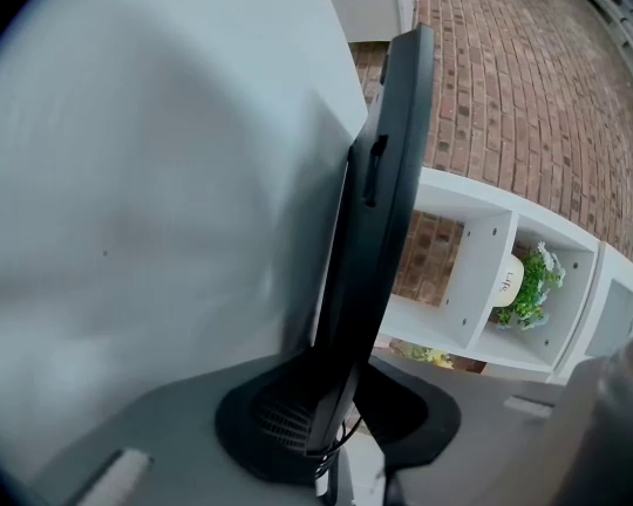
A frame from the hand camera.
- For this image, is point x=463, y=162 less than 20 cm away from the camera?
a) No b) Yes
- a
